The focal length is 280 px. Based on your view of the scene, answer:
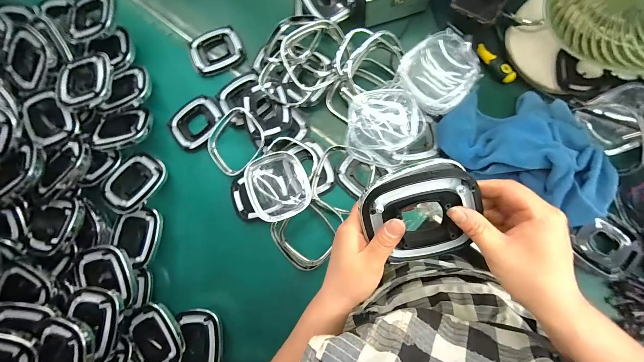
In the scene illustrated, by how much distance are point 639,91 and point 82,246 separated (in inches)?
38.59

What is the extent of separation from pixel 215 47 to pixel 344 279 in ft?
1.75

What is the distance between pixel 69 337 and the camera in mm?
388

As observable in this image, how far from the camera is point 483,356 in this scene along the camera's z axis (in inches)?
10.22

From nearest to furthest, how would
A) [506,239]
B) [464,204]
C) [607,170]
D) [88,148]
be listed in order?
[506,239]
[464,204]
[607,170]
[88,148]

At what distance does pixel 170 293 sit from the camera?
539mm

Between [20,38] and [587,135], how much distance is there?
3.343 feet

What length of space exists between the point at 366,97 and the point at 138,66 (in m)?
0.47

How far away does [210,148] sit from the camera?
54.7 cm

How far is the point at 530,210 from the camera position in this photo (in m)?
0.23

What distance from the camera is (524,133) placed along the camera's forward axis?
45.0 centimetres

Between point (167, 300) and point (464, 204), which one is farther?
point (167, 300)

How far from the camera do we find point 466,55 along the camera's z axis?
1.468ft

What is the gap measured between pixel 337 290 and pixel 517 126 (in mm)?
407

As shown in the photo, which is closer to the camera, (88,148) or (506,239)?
(506,239)

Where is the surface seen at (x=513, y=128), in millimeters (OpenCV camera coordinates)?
(315, -86, 460)

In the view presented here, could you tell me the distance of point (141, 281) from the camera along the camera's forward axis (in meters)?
0.53

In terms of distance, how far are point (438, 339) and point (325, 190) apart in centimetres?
30.9

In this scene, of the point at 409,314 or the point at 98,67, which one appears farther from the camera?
the point at 98,67

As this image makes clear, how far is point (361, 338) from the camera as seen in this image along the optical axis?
0.797 ft

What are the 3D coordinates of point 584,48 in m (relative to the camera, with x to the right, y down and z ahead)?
(0.355, -0.179, 0.379)

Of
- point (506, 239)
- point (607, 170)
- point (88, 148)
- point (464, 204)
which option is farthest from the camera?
point (88, 148)

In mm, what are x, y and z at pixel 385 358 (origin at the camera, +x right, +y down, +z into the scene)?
(51, 145, 229)
